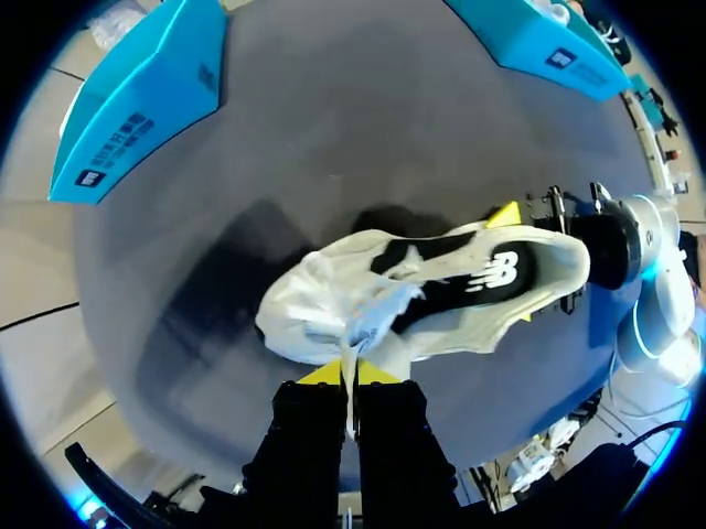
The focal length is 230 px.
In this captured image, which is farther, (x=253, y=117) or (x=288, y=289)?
(x=253, y=117)

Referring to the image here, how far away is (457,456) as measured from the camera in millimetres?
257

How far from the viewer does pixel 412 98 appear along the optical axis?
0.687 feet

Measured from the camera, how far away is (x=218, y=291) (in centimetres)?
24.4

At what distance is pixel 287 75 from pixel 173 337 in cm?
39.0

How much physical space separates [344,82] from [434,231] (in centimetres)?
20.6

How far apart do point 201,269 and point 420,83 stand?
1.152 ft

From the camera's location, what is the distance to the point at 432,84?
20.5 cm

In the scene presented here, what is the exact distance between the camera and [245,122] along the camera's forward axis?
0.220 metres

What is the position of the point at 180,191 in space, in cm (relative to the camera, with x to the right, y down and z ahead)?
(-22.3, -10.3, 23.3)

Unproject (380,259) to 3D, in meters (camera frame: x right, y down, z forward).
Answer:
(0.022, -0.008, 0.175)

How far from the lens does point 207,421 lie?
26.9cm

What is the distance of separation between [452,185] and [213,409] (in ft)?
1.454

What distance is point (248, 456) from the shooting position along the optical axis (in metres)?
0.273

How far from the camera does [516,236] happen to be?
0.150 meters

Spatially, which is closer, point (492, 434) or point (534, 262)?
point (534, 262)

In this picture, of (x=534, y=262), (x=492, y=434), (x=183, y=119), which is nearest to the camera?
(x=534, y=262)

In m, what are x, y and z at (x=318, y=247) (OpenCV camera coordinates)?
(-0.033, -0.023, 0.234)

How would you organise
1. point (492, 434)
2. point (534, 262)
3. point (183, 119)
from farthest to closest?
1. point (492, 434)
2. point (183, 119)
3. point (534, 262)

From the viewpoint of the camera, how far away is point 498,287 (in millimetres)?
184

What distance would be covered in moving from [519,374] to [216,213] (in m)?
0.445

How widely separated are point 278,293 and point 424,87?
282 millimetres

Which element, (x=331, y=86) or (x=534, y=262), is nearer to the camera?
(x=534, y=262)
